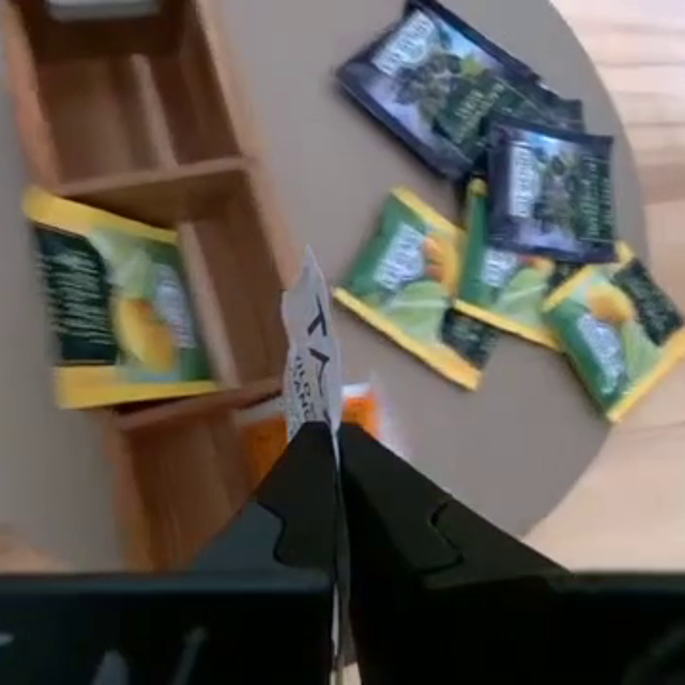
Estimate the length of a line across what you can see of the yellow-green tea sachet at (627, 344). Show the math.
Actual size ≈ 6.7 cm
Edge pixels: (573, 276), (657, 382)
Size in pixels = √((657 - 573)² + (382 - 276)²) = 135 px
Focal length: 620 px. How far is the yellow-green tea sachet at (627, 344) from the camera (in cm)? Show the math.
Depth = focal length · actual size / size in pixels = 620 · 6.7 / 135 = 30.8 cm
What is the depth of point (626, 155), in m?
0.330
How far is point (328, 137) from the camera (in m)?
0.281
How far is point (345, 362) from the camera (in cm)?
25.7
